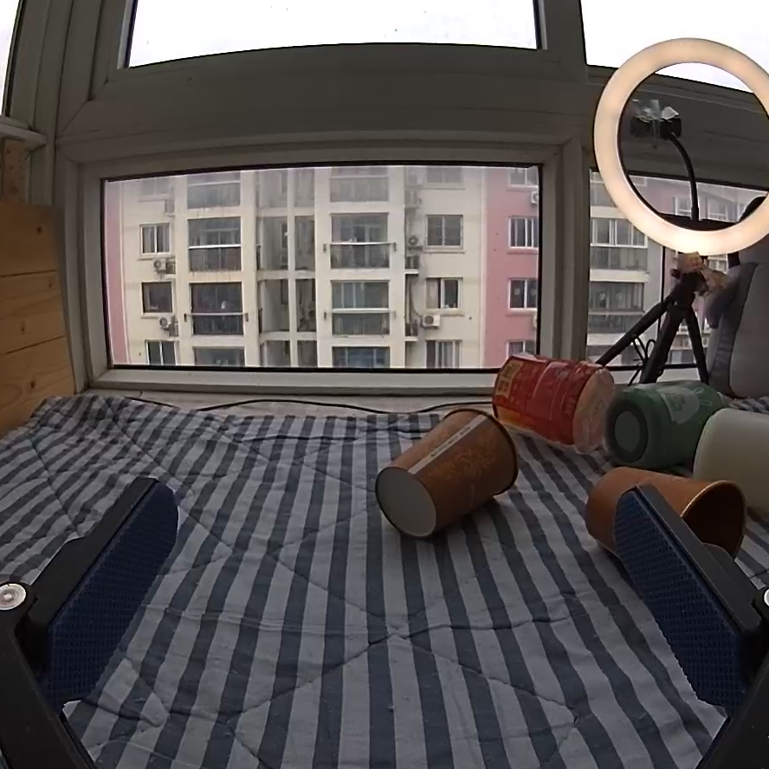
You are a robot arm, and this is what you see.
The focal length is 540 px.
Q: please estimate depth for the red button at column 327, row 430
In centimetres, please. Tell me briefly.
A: I can't see the red button here.
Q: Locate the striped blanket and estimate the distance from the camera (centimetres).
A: column 265, row 600, 26.4 cm
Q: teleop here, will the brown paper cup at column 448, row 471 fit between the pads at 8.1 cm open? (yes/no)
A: Yes.
